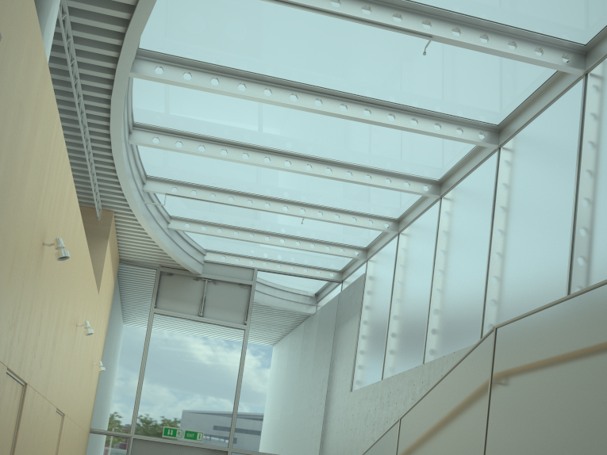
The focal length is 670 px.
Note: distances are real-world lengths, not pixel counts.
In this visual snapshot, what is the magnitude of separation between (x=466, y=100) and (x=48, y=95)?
4.88 m

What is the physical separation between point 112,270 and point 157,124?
4087mm

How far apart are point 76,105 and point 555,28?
16.2ft

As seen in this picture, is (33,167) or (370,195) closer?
(33,167)

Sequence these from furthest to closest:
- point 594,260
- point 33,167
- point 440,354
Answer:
point 440,354, point 594,260, point 33,167

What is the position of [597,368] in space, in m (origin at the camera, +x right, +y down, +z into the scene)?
(1.47, 0.69, 3.27)

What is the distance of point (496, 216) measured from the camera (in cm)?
849

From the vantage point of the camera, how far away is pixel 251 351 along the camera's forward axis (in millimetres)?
14178

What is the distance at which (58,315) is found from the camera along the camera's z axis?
698 cm

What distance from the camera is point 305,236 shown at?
1332cm

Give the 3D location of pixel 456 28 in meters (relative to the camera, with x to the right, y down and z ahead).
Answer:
(1.48, -1.83, 7.16)

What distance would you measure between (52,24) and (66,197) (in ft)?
5.05

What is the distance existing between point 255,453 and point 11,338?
9364mm

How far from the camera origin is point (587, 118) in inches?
279

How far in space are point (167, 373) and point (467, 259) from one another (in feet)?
23.7

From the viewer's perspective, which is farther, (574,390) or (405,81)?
(405,81)

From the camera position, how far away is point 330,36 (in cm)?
755

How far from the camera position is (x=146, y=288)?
14.1 metres

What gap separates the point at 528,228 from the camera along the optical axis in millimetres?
7632

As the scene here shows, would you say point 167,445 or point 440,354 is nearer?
point 440,354

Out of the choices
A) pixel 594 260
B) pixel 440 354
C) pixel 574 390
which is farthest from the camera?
pixel 440 354

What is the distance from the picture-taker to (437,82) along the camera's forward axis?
8.13 metres

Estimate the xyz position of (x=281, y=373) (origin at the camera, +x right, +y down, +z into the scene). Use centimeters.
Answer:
(-48, 306, 1416)
